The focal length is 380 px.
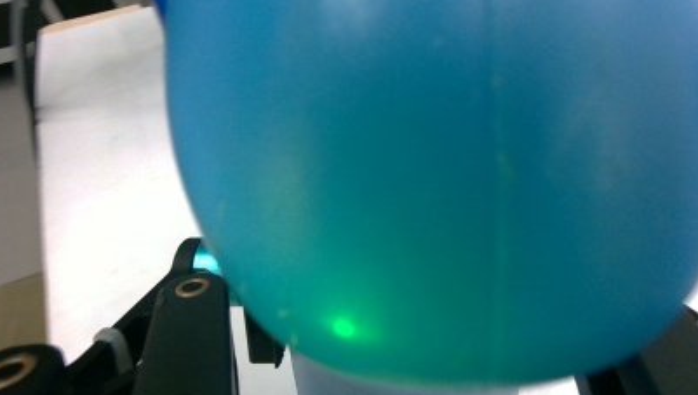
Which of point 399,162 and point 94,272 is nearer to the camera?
point 399,162

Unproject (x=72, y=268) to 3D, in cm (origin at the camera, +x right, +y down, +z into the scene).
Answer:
(-18.1, 4.7, 24.5)

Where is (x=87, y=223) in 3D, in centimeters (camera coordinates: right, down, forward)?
(-18.8, 1.9, 26.9)

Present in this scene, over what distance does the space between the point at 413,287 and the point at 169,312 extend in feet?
0.155

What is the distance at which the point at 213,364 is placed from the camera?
0.061 metres

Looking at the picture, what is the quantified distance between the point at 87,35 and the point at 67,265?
0.370m

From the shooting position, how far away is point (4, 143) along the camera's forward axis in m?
1.280

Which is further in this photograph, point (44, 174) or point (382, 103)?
point (44, 174)

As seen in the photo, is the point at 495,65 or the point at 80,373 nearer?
the point at 495,65

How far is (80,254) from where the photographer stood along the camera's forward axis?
0.827ft

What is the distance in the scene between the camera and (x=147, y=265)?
0.245 metres

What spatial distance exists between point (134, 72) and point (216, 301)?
424 millimetres

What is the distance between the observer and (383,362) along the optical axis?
6.1 cm

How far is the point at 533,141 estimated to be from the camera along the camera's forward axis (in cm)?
5.1

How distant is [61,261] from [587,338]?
29.8 cm

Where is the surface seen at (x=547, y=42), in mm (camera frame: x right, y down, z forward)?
(26, -20, 49)

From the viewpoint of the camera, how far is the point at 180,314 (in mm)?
71

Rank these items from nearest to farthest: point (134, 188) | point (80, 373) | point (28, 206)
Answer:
point (80, 373), point (134, 188), point (28, 206)

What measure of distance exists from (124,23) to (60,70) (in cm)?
12.2

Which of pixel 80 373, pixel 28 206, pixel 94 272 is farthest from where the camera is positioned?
pixel 28 206

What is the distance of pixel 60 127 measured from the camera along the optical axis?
1.136 ft

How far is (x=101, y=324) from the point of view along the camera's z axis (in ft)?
0.718

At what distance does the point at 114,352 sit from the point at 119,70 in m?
0.432
